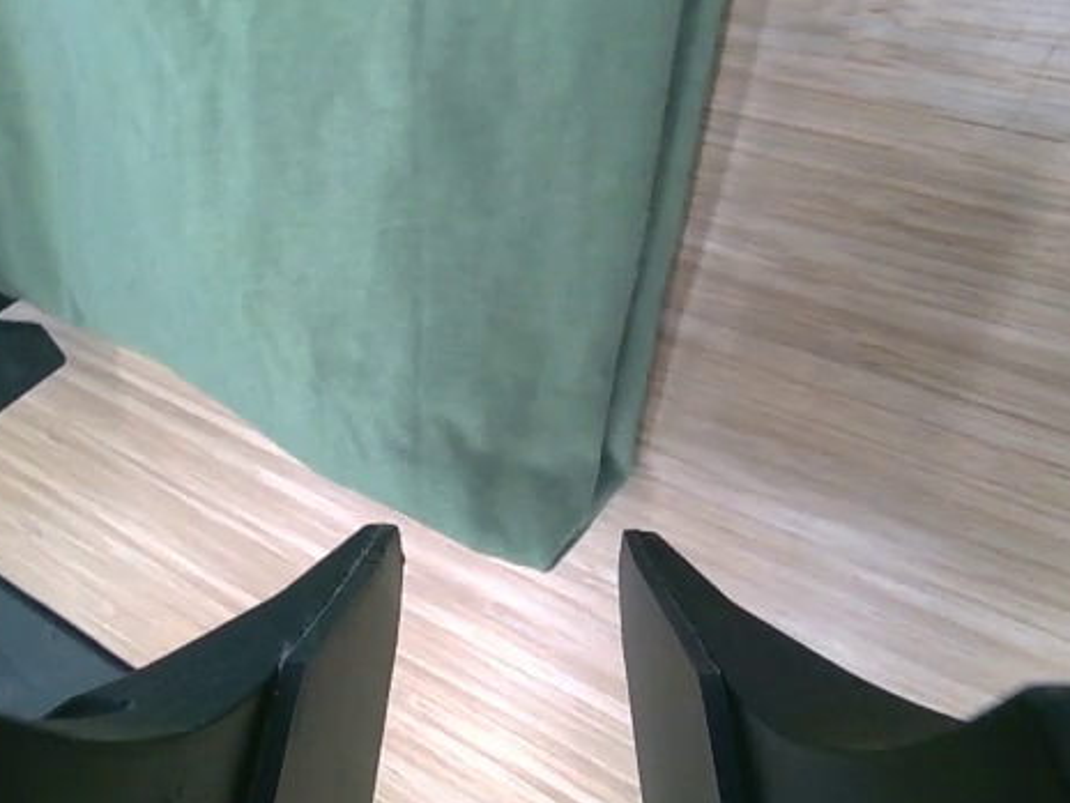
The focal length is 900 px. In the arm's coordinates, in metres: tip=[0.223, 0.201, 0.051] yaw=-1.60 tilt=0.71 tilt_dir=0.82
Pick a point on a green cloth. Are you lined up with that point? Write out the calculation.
Green cloth: at (341, 148)
Going straight down, the gripper lands at: (597, 472)
Gap right in the image ≈ -0.049 m
Gap up in the image ≈ 0.058 m
Image right, in the arm's axes = (cos(yaw), sin(yaw)) = (cos(-1.60), sin(-1.60)) = (-0.029, -1.000)
Image up, in the arm's axes = (-sin(yaw), cos(yaw)) = (1.000, -0.029)
Move = gap right * image right + gap up * image up = -0.049 * (-0.029, -1.000) + 0.058 * (1.000, -0.029) = (0.059, 0.047) m
New position = tip + move = (0.223, 0.201) + (0.059, 0.047) = (0.282, 0.248) m
Distance to move = sqrt(0.059^2 + 0.047^2) = 0.075 m
Lined up (within 0.02 m)? 0.075 >= 0.02, so no
